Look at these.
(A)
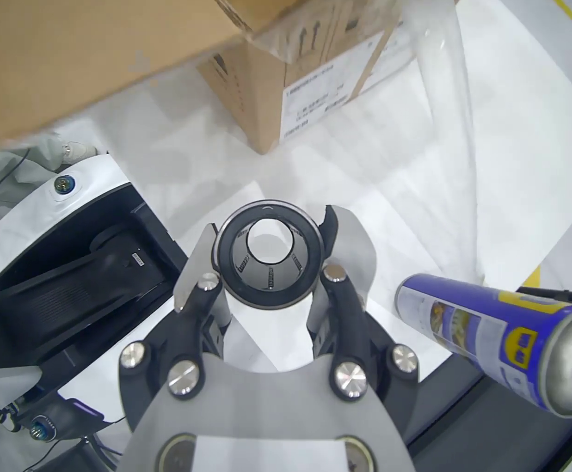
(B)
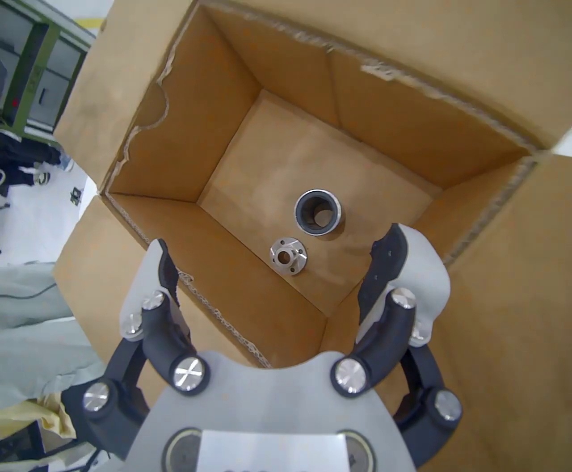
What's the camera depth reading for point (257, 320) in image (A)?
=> 26.2 cm
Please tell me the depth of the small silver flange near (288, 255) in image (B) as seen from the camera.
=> 31.0 cm
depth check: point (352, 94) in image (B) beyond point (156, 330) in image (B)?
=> yes
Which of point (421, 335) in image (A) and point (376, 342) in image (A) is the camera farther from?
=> point (421, 335) in image (A)
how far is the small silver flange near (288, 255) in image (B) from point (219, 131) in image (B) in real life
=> 20.5 cm
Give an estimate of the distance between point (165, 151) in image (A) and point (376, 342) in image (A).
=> 29.7 cm
